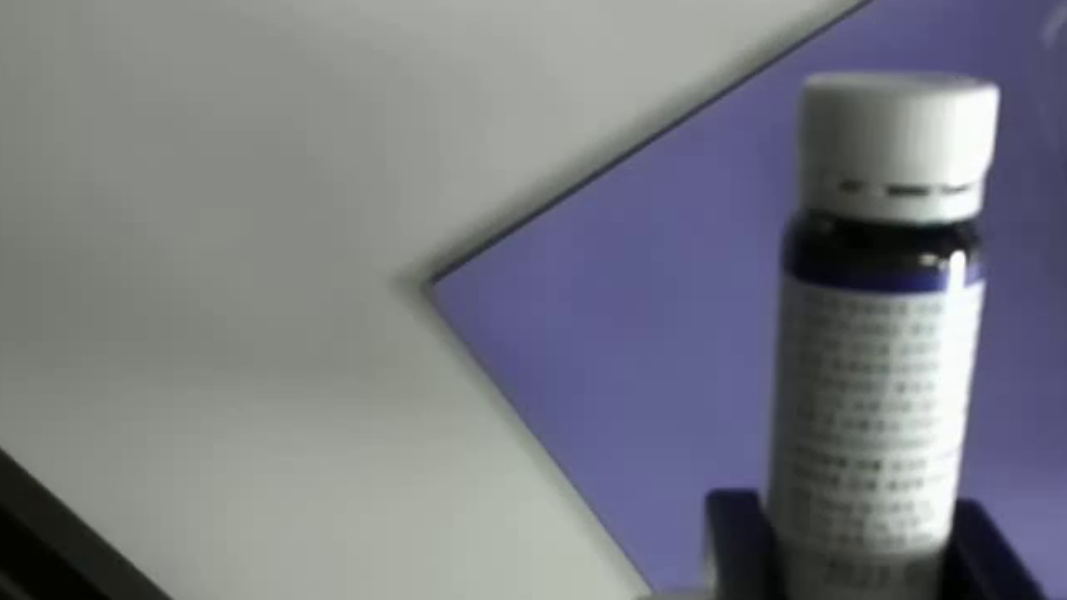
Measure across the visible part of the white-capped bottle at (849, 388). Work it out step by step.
True size ≈ 2.5 cm
Edge pixels: (774, 382), (969, 399)
Size in pixels = sqrt((969 - 774)^2 + (399 - 382)^2) = 196 px
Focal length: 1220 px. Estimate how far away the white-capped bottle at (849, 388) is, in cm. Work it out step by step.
Depth = focal length * true size / size in pixels = 1220 * 2.5 / 196 = 15.6 cm
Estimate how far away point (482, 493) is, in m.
0.272
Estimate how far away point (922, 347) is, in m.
0.148
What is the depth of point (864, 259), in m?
0.146
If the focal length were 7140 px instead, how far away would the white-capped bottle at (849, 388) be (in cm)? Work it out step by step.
Depth = focal length * true size / size in pixels = 7140 * 2.5 / 196 = 91.1 cm
